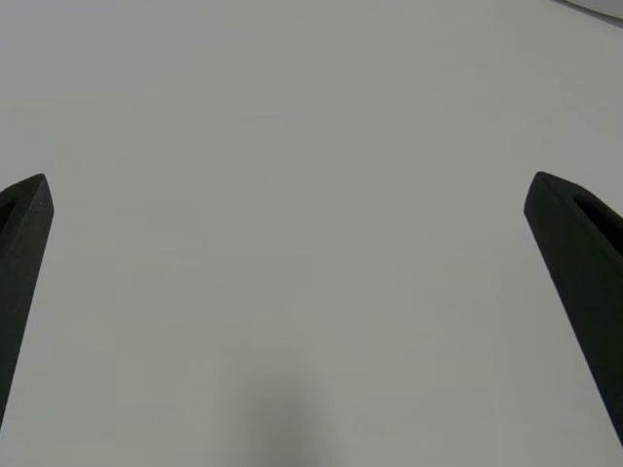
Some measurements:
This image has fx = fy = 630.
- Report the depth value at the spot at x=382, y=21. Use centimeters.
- 42.8 centimeters
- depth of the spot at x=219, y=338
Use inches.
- 8.9 inches
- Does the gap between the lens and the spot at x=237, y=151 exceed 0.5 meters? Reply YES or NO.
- NO
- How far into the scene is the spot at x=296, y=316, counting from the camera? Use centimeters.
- 23.5 centimeters
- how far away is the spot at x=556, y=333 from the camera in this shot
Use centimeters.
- 23.8 centimeters
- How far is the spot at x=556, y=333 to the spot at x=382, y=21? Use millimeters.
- 265 millimeters
